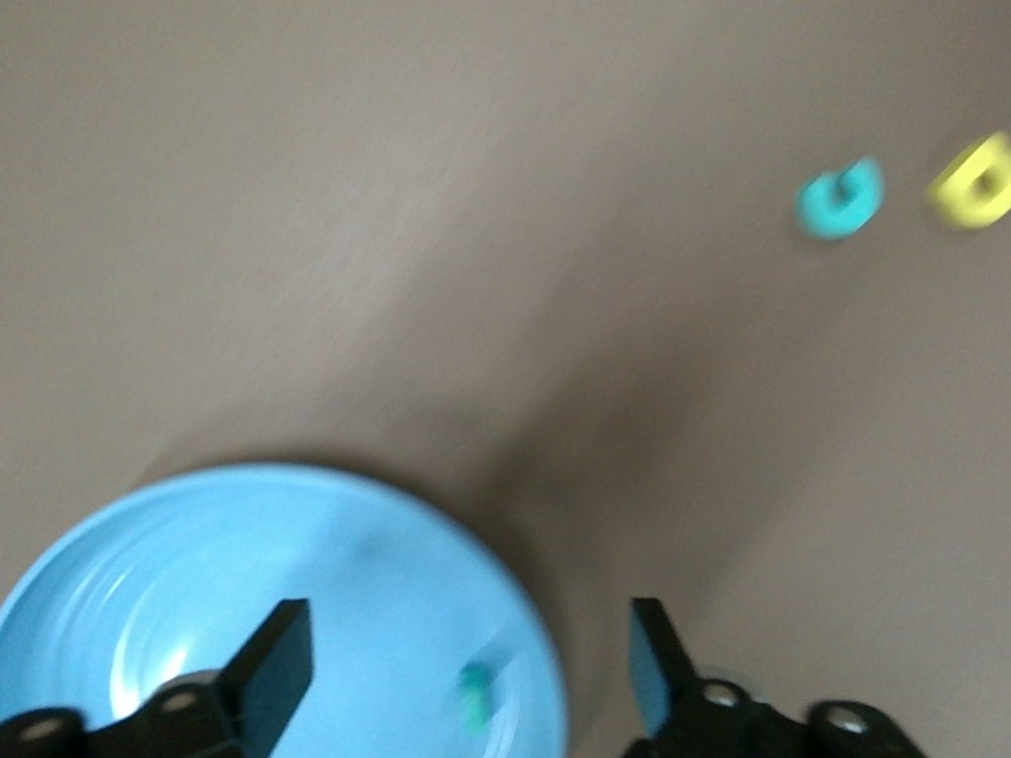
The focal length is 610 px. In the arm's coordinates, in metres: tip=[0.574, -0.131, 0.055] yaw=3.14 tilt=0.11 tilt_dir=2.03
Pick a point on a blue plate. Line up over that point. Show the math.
Blue plate: at (149, 596)
Going straight down, the gripper lands at: (473, 552)
Offset right in the picture ≈ -0.116 m
Offset up in the picture ≈ -0.019 m
Picture right, in the arm's axes = (cos(yaw), sin(yaw)) = (cos(3.14), sin(3.14)) = (-1.000, 0.002)
Picture up, in the arm's axes = (-sin(yaw), cos(yaw)) = (-0.002, -1.000)
Move = offset right · picture right + offset up · picture up = -0.116 · (-1.000, 0.002) + (-0.019) · (-0.002, -1.000) = (0.116, 0.019) m
New position = tip + move = (0.574, -0.131) + (0.116, 0.019) = (0.690, -0.112) m
Length of the move = √(0.116² + 0.019²) = 0.118 m
Lined up before the move (within 0.02 m)? 0.118 ≥ 0.02, so no
